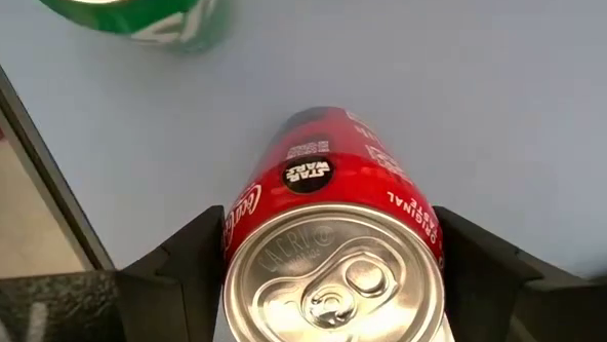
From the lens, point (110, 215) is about 21.6 cm away.
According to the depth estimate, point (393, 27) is 21.2 cm from the camera.
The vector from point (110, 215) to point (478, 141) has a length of 25.5 cm.
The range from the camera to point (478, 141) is 23.4 cm.
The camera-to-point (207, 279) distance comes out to 7.7 cm.
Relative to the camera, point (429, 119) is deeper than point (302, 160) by 13.9 cm.
